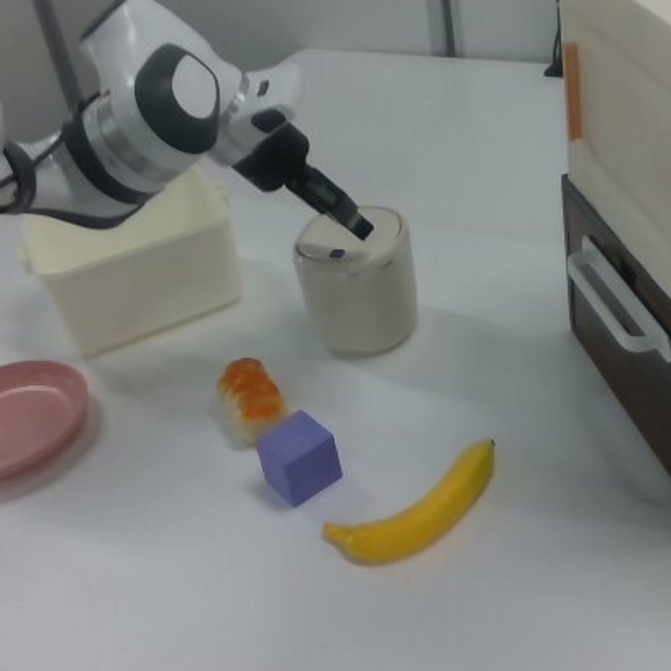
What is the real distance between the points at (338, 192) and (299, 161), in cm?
5.1
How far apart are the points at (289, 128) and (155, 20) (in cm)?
17.2
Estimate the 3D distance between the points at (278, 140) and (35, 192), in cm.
24.6
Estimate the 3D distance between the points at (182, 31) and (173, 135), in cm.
13.1
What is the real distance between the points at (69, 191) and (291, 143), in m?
0.23
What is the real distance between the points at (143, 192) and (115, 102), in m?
0.09
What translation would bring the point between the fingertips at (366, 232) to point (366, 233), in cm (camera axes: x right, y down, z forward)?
0.1, 0.2, -1.4
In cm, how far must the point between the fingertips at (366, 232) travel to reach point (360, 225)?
2.4
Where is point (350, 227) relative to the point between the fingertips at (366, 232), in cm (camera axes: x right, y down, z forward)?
-1.7, -0.5, -2.0
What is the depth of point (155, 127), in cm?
84.6
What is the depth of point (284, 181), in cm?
101.4
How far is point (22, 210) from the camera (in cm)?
85.5
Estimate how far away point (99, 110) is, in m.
0.87
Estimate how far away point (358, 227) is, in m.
1.09
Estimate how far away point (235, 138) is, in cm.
96.8
